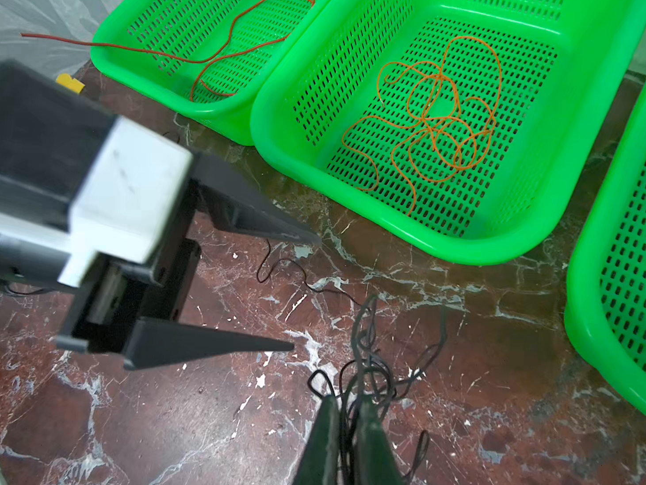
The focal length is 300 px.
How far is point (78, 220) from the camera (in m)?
0.078
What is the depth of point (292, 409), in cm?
26.9
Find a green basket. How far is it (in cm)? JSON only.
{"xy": [561, 21], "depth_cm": 35.0}
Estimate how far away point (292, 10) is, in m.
0.466
